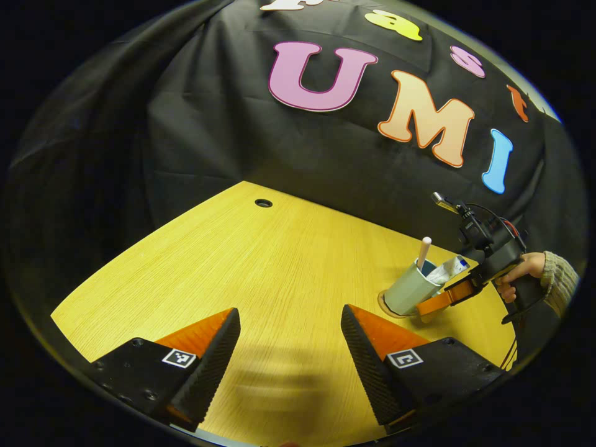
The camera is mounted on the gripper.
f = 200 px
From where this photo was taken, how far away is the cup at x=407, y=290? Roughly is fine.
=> 0.30 meters
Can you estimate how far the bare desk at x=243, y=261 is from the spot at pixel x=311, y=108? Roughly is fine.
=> 0.52 meters
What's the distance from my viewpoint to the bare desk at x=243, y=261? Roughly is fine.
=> 0.37 meters
